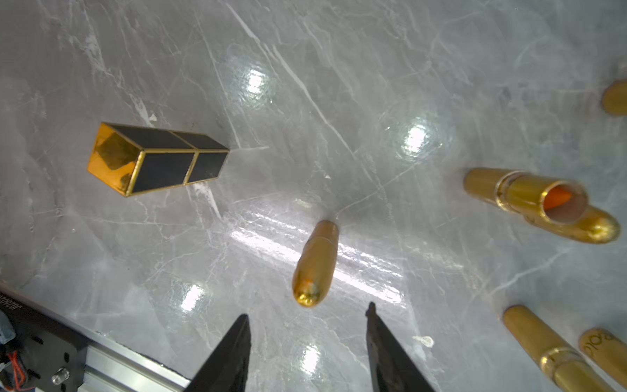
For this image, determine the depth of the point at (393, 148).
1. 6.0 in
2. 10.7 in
1
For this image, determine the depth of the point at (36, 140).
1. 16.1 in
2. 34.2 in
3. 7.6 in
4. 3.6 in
3
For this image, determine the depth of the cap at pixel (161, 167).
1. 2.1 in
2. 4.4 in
2
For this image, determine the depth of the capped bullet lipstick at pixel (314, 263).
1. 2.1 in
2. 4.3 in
2
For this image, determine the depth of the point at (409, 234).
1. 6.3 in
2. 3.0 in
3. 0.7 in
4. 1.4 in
1
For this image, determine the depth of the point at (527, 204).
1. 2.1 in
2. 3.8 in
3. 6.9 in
2
